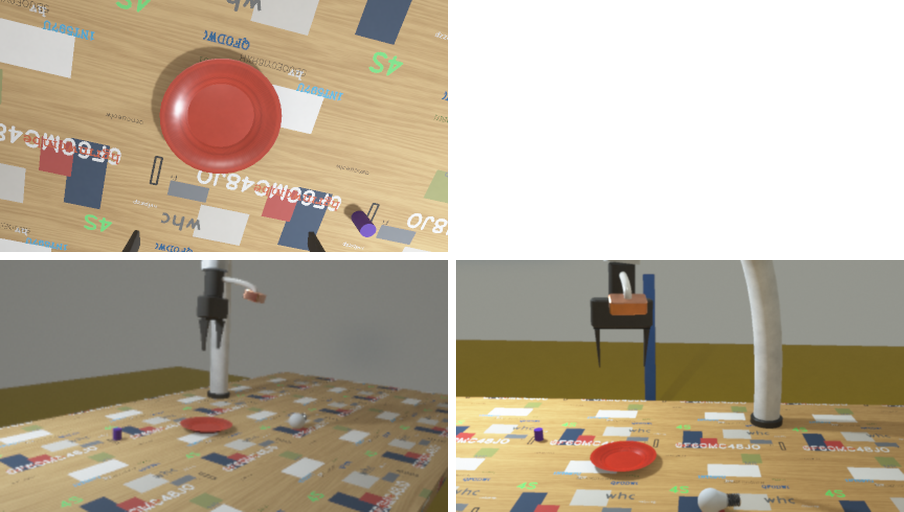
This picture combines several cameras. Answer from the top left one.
Which sits further from the lens, the plate at x=220, y=116 or pixel x=326, y=236? Reply in plain English.
I think pixel x=326, y=236.

What's the range from the camera to the cap at x=363, y=224? Measure in mm. No need to be exact. Reply in plain English.
I'd estimate 418 millimeters.

What is the direct line distance between the plate at x=220, y=116 and the cap at x=363, y=224? Measure in mm. No need to be exact. Reply in plain English.
That's roughly 246 millimeters.

Is pixel x=233, y=251 farther from the camera than pixel x=432, y=97, or is it the other way around? Reply in plain English.
Pixel x=233, y=251 is the farther one.

Please compute the straight-line distance between pixel x=300, y=159 and pixel x=276, y=216. Measure in mm. No need to be exact. Reply in plain English.
It's about 96 millimeters.

From the viewpoint of this shot, is pixel x=276, y=216 under 1000 millimeters away?
Yes

Please tell me the depth of pixel x=14, y=32 as seen from the camera. Measure in mm. No need to be exact. Reply in plain English.
It's 339 millimeters away.

